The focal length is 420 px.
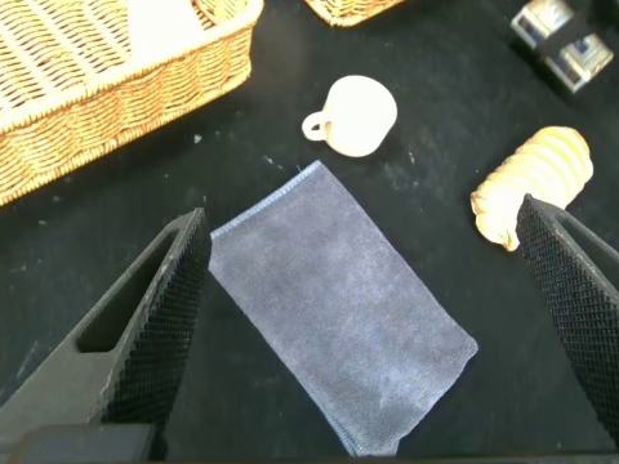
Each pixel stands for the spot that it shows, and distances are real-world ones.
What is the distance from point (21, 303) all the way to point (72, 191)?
7.6 cm

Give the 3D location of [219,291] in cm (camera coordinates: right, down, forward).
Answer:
(-5.8, 3.9, 27.6)

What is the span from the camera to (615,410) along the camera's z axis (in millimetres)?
82

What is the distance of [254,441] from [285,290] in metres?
0.092

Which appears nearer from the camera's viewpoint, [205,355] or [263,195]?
[205,355]

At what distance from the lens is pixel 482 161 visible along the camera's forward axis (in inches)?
14.56

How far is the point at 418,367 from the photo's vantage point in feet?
0.884

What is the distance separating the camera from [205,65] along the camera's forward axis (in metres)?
0.293

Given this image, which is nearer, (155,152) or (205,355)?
(205,355)

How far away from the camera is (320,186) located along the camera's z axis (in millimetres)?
312

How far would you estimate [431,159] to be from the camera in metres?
0.357

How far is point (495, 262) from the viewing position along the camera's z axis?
33.0 cm

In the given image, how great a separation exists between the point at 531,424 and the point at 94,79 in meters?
0.356

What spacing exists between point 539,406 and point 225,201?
0.883 ft

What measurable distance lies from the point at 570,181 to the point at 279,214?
253 mm

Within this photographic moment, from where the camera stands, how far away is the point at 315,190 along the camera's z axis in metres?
0.309

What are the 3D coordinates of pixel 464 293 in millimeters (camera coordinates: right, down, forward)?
(119, 47, 314)

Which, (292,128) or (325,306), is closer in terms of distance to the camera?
(325,306)

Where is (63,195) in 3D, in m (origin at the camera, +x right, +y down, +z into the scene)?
(-0.159, -0.024, 0.277)

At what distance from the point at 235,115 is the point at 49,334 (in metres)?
0.194

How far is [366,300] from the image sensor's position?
11.12 inches
